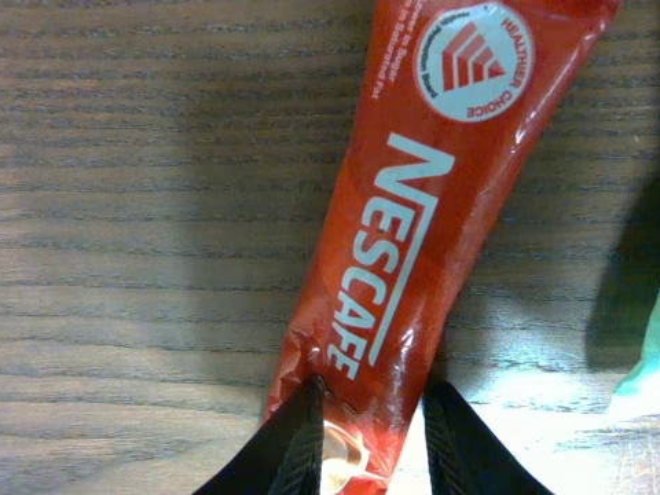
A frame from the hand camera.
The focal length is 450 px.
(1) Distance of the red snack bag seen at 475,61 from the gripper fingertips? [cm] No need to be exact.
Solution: 7
